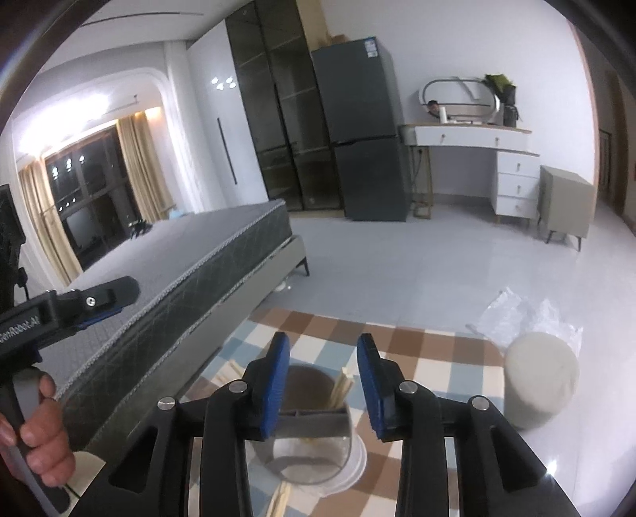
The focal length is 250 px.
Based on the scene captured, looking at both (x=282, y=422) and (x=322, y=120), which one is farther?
(x=322, y=120)

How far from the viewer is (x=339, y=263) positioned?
4.767ft

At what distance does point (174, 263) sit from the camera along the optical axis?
2.721ft

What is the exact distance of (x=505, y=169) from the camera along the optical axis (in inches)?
46.97

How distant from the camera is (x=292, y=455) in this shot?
211mm

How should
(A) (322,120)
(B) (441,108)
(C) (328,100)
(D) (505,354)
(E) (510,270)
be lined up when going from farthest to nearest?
(A) (322,120) > (C) (328,100) > (B) (441,108) > (E) (510,270) > (D) (505,354)

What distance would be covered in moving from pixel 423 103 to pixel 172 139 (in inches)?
102.82

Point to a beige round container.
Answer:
(541,382)

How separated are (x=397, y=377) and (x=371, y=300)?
1.063 m

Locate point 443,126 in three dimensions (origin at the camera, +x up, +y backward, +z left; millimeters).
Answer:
(969, -1237, -770)

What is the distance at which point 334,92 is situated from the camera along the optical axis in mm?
1337

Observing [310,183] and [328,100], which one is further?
[310,183]

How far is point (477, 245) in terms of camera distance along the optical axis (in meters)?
1.301

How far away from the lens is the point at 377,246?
5.011ft

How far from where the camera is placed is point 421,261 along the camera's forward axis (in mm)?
1305

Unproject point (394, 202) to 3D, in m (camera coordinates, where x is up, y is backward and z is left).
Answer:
(0.540, -1.689, -0.516)

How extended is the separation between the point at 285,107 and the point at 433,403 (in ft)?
7.095

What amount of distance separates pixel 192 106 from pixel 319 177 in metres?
1.737
